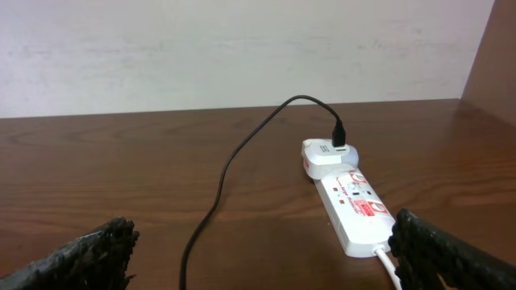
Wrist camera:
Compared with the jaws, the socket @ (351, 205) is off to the right.
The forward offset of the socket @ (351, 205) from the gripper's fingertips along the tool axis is 6.7 in.
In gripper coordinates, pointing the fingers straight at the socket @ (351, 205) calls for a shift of 4.2 in to the right and 4.5 in down.
